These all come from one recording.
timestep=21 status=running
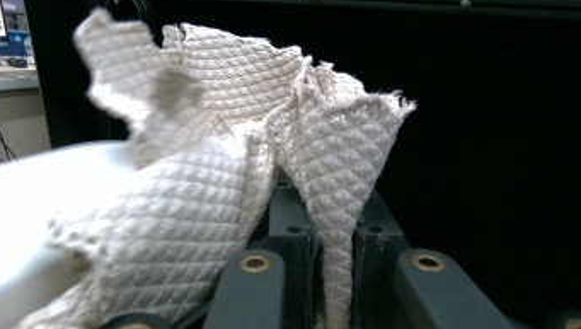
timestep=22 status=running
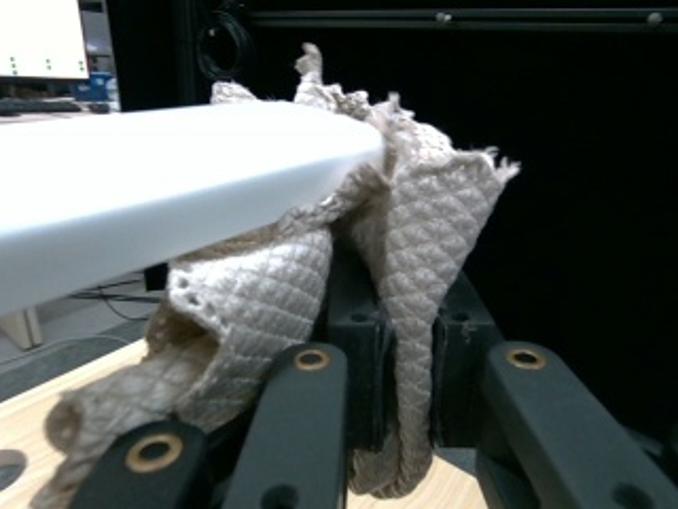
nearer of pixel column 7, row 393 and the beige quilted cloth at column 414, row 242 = The beige quilted cloth at column 414, row 242.
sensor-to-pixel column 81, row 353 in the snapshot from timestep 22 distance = 157 cm.
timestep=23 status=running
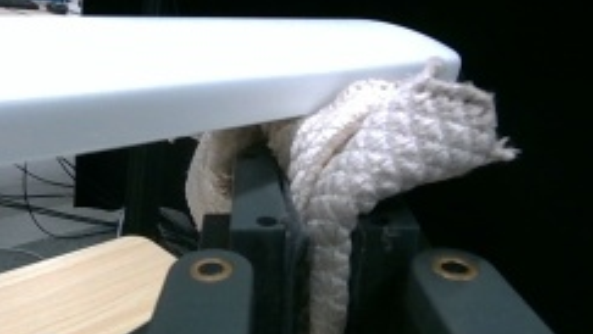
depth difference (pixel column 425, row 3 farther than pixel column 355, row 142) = 97 cm.
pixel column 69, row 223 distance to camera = 189 cm.
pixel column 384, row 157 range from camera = 8 cm.
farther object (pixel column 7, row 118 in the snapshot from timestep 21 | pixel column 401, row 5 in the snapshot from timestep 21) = Pixel column 7, row 118 in the snapshot from timestep 21.
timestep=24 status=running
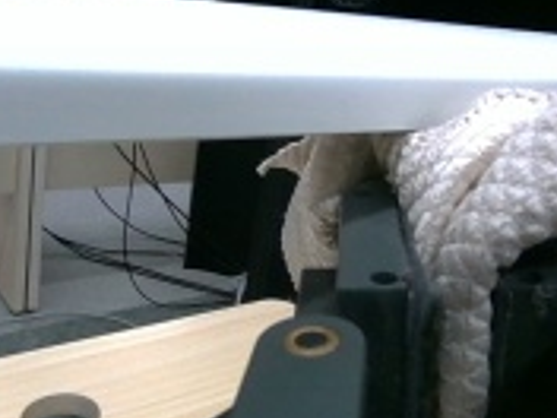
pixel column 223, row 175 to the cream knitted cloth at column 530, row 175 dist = 159 cm.
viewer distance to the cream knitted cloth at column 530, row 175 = 8 cm.
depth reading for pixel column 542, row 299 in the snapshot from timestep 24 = 8 cm.
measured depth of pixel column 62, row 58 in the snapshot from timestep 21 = 123 cm.
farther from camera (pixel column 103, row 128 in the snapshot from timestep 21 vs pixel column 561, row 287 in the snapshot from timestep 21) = Pixel column 103, row 128 in the snapshot from timestep 21.
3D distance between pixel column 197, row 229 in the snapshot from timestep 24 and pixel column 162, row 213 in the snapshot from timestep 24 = 81 cm.
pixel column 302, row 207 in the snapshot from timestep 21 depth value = 9 cm.
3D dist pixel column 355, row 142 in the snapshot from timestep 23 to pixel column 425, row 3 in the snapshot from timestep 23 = 105 cm.
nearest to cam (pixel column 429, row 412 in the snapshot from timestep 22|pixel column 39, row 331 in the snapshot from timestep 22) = Pixel column 429, row 412 in the snapshot from timestep 22.
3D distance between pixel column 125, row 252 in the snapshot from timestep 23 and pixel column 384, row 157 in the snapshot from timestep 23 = 57 cm.
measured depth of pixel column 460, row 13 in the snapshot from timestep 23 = 101 cm.
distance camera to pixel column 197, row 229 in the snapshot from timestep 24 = 174 cm.
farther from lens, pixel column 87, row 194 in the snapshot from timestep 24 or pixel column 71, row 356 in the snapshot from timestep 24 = Pixel column 87, row 194 in the snapshot from timestep 24.
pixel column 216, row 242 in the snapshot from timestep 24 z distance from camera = 174 cm.
